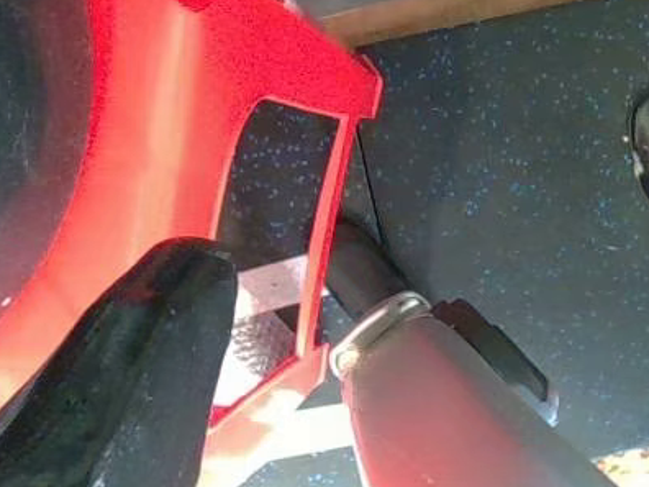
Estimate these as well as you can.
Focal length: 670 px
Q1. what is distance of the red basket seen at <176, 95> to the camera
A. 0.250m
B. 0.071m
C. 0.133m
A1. A

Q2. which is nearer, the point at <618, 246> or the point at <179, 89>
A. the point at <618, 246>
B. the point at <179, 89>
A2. B

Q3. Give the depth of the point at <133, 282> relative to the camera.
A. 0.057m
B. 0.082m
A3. B

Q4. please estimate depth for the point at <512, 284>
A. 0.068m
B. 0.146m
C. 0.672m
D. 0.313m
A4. C

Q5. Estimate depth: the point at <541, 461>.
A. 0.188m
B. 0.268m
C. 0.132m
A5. A

